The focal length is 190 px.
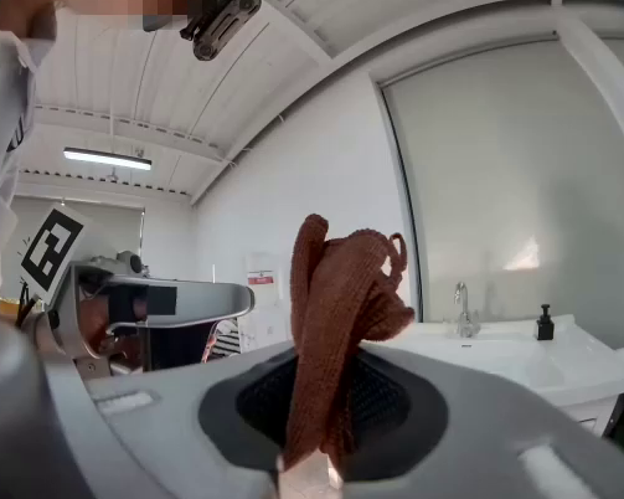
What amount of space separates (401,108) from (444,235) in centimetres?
99.5

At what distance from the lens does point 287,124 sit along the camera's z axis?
1.740 m

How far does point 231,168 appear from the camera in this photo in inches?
102.51

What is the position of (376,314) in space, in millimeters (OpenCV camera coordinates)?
(31, 31, 84)

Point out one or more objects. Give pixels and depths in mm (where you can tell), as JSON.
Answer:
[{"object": "bunched cloth", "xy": [336, 297], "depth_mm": 80}, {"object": "dispenser", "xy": [545, 323]}, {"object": "faucet", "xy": [464, 308], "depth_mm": 656}]

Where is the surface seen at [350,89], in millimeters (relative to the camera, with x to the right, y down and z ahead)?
(294, -1288, 1222)

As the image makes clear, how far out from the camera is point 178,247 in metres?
3.400

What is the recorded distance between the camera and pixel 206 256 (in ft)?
10.000

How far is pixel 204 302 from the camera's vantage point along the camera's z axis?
11.9cm

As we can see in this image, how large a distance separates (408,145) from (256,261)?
1.409 meters

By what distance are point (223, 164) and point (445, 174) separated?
8.768ft

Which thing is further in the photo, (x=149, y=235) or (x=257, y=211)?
(x=149, y=235)

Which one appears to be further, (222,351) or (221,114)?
(221,114)

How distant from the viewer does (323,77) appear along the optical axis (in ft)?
4.179

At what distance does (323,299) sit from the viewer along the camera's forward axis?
83 mm

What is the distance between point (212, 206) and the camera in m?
2.992

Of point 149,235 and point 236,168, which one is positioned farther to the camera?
point 149,235

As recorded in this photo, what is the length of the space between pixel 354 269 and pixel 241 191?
248.8cm
